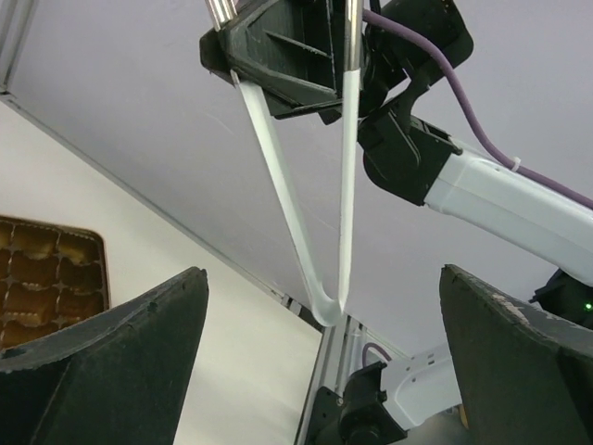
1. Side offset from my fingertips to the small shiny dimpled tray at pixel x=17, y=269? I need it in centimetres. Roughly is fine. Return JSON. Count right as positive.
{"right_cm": -31}
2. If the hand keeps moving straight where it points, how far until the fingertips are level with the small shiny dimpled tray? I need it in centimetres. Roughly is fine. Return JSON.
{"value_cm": 14}
